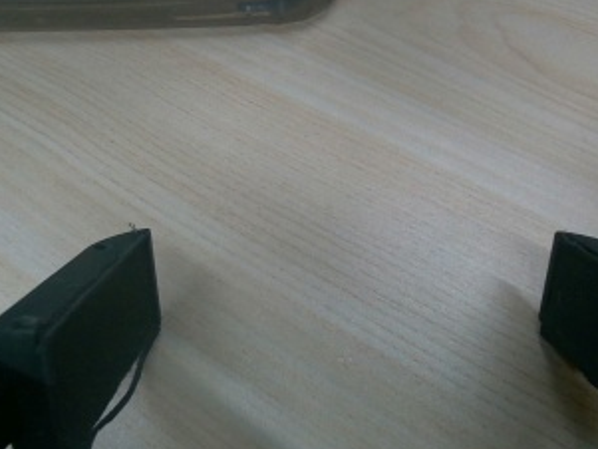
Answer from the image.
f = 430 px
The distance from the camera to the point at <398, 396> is 9 centimeters.
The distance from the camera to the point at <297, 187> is 12 centimeters.
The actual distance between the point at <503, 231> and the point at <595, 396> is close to 4 centimeters.
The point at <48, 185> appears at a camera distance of 12 centimeters.
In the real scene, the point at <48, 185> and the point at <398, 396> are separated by 11 centimeters, point to point.
